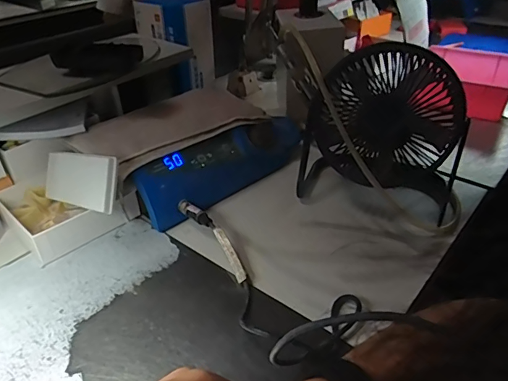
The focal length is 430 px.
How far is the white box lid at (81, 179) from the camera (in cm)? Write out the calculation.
Edges: (45, 184), (116, 184)
Actual size ≈ 8.1 cm
Size in pixels = 116 - 45 = 71 px
Depth = focal length × actual size / size in pixels = 430 × 8.1 / 71 = 49.1 cm
